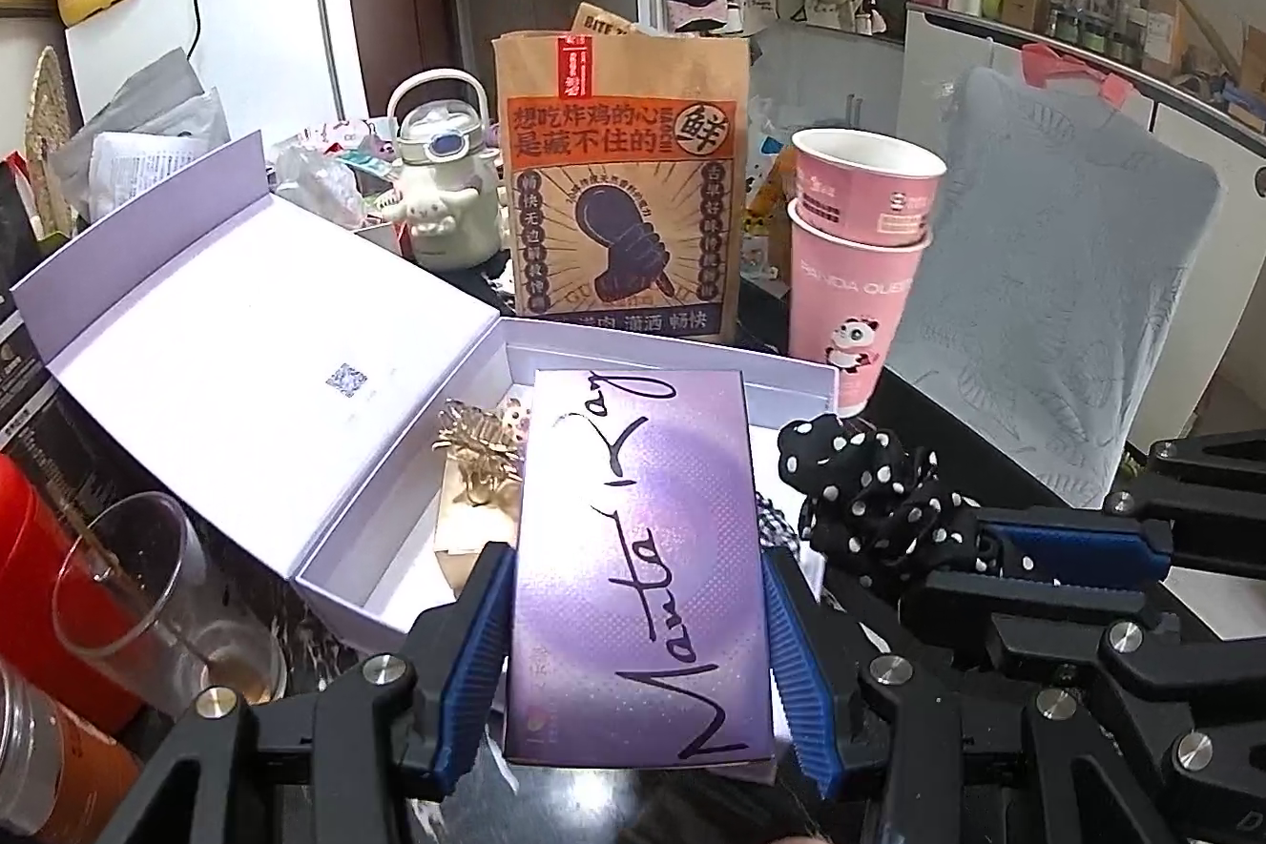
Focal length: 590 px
Looking at this photo, what's the depth of the lilac gift box at pixel [641, 661]?
~10.0 centimeters.
gripper aperture needed for the lilac gift box at pixel [641, 661]?
~4.7 centimeters.
distance camera the gift box lid at pixel [249, 347]
~28.4 centimeters.
